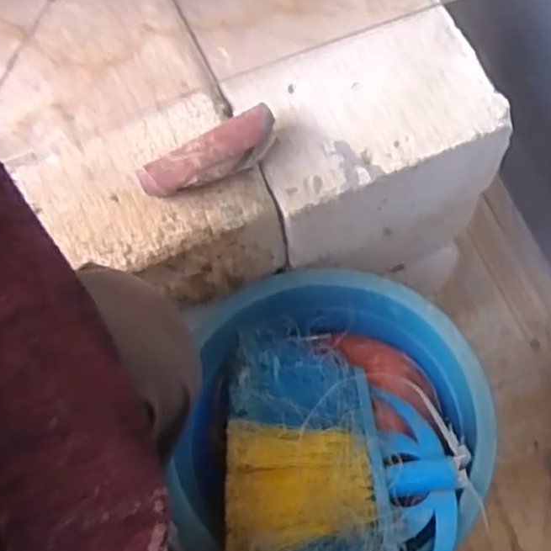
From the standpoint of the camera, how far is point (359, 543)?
16.33 inches

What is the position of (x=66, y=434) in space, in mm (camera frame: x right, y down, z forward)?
(-84, 65, 275)

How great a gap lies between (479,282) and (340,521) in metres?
0.550

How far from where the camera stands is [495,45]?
887 mm

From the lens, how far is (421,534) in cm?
44.7

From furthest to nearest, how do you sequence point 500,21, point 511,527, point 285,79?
point 500,21 > point 511,527 > point 285,79

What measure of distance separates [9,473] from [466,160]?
0.407 meters

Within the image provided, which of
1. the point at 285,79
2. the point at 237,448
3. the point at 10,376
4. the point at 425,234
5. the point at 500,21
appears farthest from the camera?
the point at 500,21

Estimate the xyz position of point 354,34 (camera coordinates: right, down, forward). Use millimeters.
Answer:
(66, -194, 560)

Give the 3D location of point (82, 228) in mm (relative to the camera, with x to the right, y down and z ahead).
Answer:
(-135, -32, 498)

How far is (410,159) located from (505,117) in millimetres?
86

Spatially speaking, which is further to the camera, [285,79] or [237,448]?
[285,79]

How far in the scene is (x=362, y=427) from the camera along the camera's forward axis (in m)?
0.491

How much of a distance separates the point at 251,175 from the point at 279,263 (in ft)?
0.297

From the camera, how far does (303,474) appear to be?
1.552 feet

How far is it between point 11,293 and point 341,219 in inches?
11.48

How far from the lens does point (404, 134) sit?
0.517 meters

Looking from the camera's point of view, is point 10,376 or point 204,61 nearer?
point 10,376

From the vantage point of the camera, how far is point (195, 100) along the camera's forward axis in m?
0.538

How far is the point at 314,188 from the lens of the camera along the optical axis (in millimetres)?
505

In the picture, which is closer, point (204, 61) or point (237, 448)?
point (237, 448)

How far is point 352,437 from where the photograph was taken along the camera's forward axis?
1.610ft

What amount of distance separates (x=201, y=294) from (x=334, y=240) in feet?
0.387
